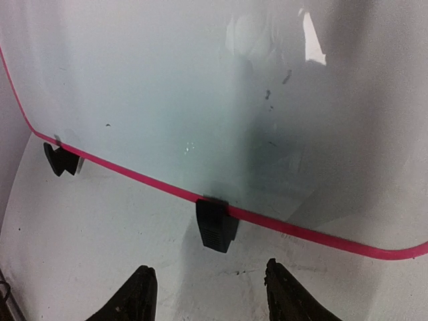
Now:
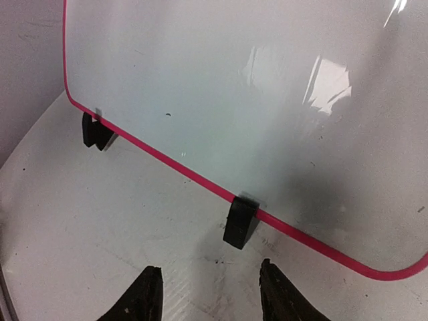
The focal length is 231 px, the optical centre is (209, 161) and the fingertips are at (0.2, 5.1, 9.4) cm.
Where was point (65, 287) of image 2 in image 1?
out of view
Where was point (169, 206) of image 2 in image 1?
[166, 227]
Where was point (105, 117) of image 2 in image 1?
[64, 141]
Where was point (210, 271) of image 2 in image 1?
[235, 285]
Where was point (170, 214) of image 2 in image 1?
[170, 235]
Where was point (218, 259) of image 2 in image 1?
[238, 269]
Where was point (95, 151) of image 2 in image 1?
[69, 178]
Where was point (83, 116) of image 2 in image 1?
[44, 146]
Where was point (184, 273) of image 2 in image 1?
[207, 295]
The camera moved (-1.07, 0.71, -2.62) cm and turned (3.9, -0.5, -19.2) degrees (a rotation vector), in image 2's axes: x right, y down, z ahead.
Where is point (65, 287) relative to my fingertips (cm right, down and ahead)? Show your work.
Match in image 1: out of view, so can't triangulate
Depth ≈ 15.6 cm
Right of the camera ≈ -12.7 cm
Down from the camera ≈ 11.2 cm
From the fingertips = (right, down, depth) − fingertips = (-12.7, 11.2, 15.6) − (0.2, 5.1, 9.4) = (-12.9, 6.1, 6.2) cm
Would closing now pinch that exact spot? no
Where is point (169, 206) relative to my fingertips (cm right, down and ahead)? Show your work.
Match in image 1: (166, 227)
Lens distortion: small
With the camera's turn undone = (166, 227) rotated by (-3.9, 0.5, 19.2) degrees = (145, 226)
Disparity in x = 145 − 169 = -24 px
Pixels from centre = 145 − 209 = -64 px
Depth = (focal length × move right − pixels from centre × move ahead) / disparity = (231 × (-1.07) − (-64) × (-2.62)) / (-24) = (-247.17 − 167.68) / (-24) = -414.85 / (-24) = 17.3 cm
Right of the camera = (x − centre x) × depth / focal length = (169 − 209) × 17.3 / 231 = -3.0 cm
Down from the camera = (y − centre y) × depth / focal length = (206 − 161) × 17.3 / 231 = 3.4 cm
From the fingertips = (right, down, depth) − fingertips = (-3.0, 3.4, 17.3) − (0.2, 5.1, 9.4) = (-3.2, -1.7, 7.9) cm
Would closing now pinch that exact spot? no
